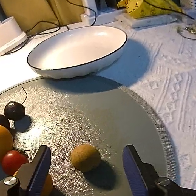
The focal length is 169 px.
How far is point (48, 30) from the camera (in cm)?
48.1
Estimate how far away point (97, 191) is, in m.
0.131
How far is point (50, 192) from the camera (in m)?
0.123
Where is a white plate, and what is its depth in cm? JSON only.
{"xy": [80, 54], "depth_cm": 29.9}
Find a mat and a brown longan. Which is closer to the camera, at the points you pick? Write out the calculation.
Mat: pixel (89, 117), depth ≈ 19.3 cm
Brown longan: pixel (85, 157), depth ≈ 13.5 cm
Depths: 13.5 < 19.3
Answer: brown longan
